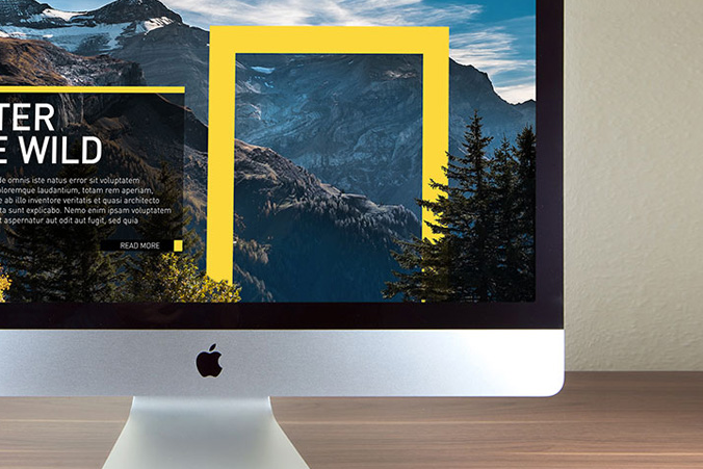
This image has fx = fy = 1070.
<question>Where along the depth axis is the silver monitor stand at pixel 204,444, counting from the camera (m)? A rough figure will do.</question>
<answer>0.99 meters</answer>
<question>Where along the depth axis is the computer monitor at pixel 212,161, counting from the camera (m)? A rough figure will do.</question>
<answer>0.99 meters</answer>
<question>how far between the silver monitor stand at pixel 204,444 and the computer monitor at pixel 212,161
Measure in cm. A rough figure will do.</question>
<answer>26 centimeters</answer>
